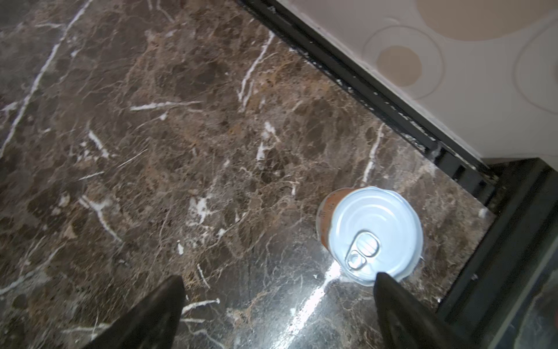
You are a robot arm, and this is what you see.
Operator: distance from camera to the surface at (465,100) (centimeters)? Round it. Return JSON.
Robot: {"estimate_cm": 23}
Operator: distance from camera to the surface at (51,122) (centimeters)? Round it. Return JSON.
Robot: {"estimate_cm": 24}
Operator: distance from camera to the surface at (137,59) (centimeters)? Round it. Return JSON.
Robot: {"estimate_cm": 24}
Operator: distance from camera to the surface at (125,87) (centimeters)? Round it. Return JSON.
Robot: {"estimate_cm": 24}
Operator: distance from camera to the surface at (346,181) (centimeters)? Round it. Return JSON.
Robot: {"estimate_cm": 22}
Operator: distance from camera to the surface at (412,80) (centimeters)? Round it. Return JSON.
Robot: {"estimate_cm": 26}
